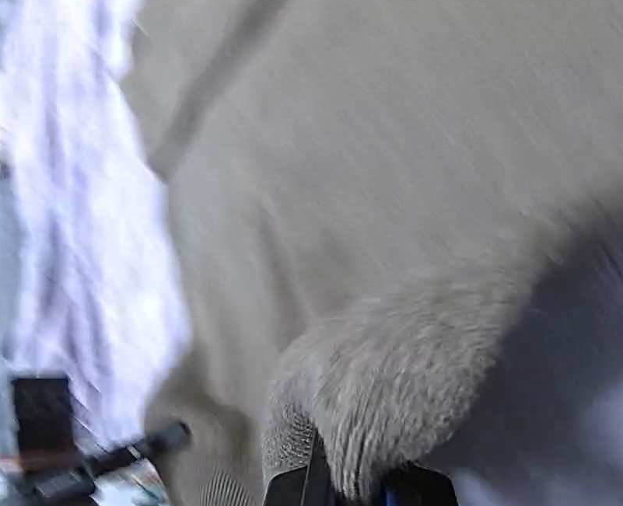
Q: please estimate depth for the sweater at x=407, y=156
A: ~0.178 metres.
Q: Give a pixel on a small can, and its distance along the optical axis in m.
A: Not visible.
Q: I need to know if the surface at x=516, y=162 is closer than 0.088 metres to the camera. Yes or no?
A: No.
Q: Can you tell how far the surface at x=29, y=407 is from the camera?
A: ~0.322 metres.
